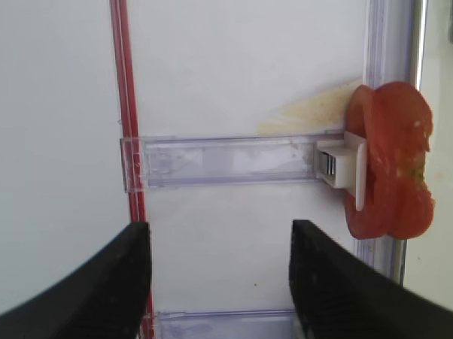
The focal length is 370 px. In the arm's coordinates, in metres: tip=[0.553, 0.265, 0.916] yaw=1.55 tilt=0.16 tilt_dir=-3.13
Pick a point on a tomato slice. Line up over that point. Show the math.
Tomato slice: pixel (366, 122)
Spot straight below the gripper: (219, 158)
Gap right in the image ≈ 0.082 m
Gap up in the image ≈ 0.031 m
Image right, in the arm's axes = (cos(yaw), sin(yaw)) = (cos(1.55), sin(1.55)) = (0.021, 1.000)
Image up, in the arm's axes = (-sin(yaw), cos(yaw)) = (-1.000, 0.021)
Move = gap right × image right + gap up × image up = 0.082 × (0.021, 1.000) + 0.031 × (-1.000, 0.021) = (-0.029, 0.083) m
Goal = tip + move = (0.553, 0.265) + (-0.029, 0.083) = (0.524, 0.348) m
Length of the move = √((-0.029)² + 0.083²) = 0.088 m
Lined up already (within 0.02 m)? 0.088 ≥ 0.02, so no
